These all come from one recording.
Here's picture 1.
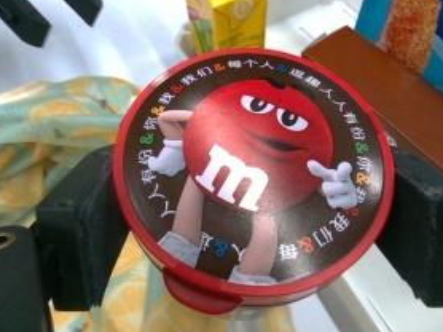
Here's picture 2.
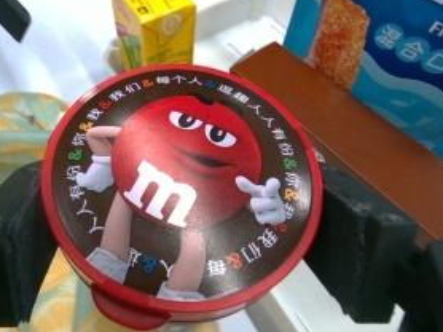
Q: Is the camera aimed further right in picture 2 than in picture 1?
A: Yes
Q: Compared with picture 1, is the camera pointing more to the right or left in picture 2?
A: Right
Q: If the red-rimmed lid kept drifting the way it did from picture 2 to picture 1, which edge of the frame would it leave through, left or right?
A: Right
